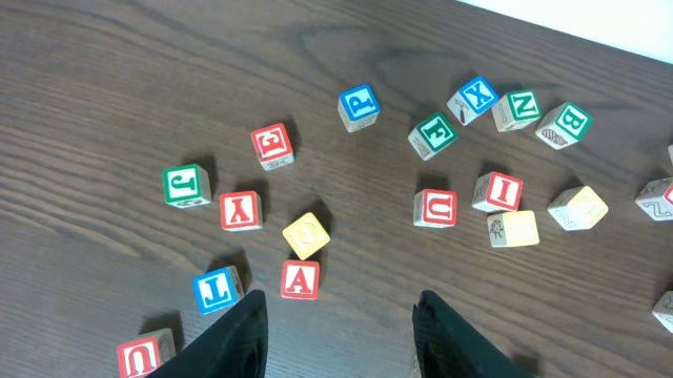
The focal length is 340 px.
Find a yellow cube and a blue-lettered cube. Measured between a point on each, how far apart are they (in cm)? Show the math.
Yellow cube: at (305, 234), depth ≈ 28.8 cm
Blue-lettered cube: at (218, 287), depth ≈ 27.5 cm
Offset across the image ≈ 8.0 cm
Depth offset = 28.8 − 27.5 = 1.3 cm
Total distance = √(offset across the image² + depth offset²) = √(8.0² + 1.3²) = 8.1 cm
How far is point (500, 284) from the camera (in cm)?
32.0
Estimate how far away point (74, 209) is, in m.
0.307
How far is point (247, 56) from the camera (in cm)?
34.5
